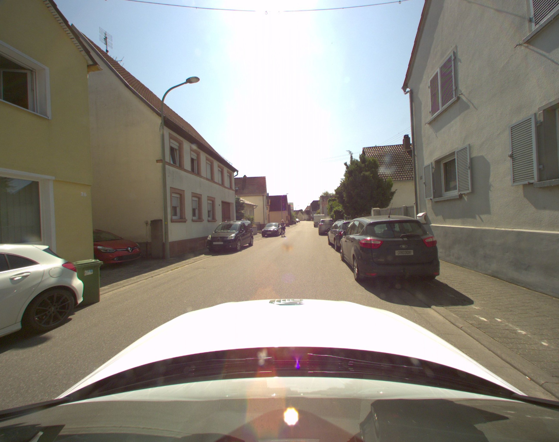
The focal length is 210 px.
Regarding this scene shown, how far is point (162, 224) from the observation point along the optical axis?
9.85m

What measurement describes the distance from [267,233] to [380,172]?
12594mm

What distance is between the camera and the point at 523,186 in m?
3.99

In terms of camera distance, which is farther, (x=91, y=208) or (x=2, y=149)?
(x=91, y=208)

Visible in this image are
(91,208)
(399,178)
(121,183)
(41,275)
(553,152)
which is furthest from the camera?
(399,178)

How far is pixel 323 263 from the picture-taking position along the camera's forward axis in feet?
23.9

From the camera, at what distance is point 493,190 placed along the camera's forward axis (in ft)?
15.2

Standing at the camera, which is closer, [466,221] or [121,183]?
[466,221]

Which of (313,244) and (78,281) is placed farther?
(313,244)

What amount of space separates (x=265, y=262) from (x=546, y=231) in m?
6.89

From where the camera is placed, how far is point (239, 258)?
9.38m

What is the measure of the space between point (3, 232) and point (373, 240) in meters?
8.59

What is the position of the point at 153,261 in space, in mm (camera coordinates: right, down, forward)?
(-5704, 1818, 9213)

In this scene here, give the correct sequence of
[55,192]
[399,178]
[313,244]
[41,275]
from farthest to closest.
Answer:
[399,178] → [313,244] → [55,192] → [41,275]

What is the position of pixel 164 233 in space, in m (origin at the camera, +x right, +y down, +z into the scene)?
(-5.64, 0.64, 9.88)

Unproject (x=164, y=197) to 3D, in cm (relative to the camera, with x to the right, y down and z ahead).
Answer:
(-545, -100, 962)

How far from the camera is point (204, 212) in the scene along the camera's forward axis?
13855mm

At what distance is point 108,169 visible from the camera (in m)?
10.3

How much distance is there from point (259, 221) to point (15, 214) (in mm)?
34389

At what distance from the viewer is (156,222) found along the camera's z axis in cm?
972

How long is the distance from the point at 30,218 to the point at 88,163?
205 cm

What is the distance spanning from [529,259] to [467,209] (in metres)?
1.91

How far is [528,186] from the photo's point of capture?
3.85 metres
